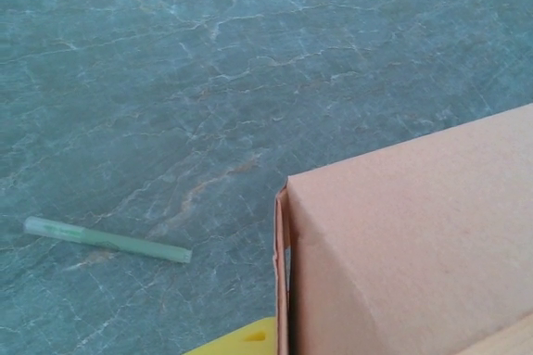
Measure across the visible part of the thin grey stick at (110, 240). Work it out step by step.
Real span ≈ 12.4 cm
Edge pixels: (23, 223), (191, 257)
Span in the image = √((191 − 23)² + (257 − 223)²) = 171 px
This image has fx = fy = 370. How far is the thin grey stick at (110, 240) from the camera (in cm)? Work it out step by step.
Depth = focal length × real span / span in the image = 370 × 12.4 / 171 = 26.8 cm
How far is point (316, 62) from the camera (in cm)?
41.2
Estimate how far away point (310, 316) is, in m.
0.068
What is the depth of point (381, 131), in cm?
39.6
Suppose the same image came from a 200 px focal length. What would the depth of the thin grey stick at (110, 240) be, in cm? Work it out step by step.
Depth = focal length × real span / span in the image = 200 × 12.4 / 171 = 14.5 cm
